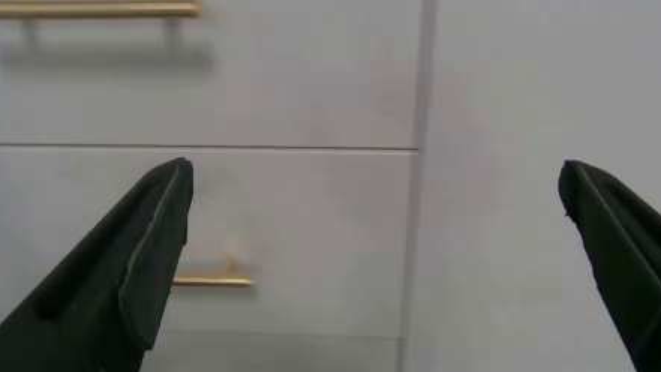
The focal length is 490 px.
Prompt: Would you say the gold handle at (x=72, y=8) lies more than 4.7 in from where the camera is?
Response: Yes

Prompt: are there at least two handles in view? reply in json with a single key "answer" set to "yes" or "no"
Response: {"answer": "yes"}

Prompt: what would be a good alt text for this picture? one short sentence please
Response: a gripper's dark fingers in front of pale drawer fronts with metal bar handles.

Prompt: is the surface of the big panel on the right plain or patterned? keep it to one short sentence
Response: it looks plain and smooth, with no clear pattern.

